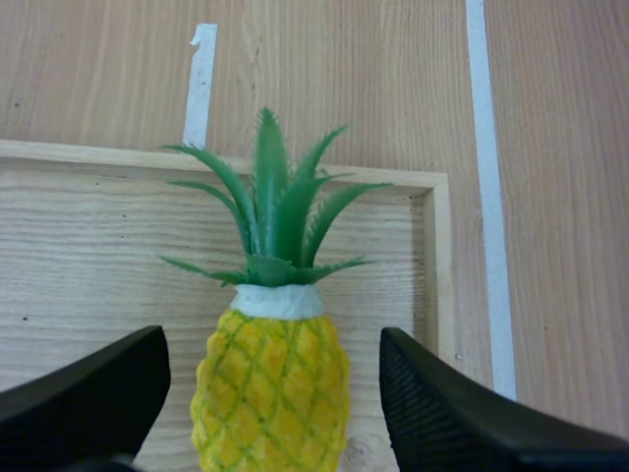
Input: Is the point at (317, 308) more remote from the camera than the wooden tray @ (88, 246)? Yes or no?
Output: No.
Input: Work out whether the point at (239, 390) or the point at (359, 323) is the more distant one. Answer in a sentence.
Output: The point at (359, 323) lies farther out.
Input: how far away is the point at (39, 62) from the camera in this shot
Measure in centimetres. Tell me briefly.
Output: Roughly 20.9 cm.
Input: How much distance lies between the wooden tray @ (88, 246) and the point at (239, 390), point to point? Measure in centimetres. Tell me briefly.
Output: Approximately 11.3 cm.
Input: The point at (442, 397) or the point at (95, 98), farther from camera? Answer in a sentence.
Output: That would be the point at (95, 98).
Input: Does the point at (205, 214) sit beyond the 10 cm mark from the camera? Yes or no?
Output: Yes.
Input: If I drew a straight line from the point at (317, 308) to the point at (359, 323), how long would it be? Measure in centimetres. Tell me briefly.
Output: About 5.4 cm apart.
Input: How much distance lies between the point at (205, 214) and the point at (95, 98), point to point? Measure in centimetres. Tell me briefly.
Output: 9.4 cm or so.
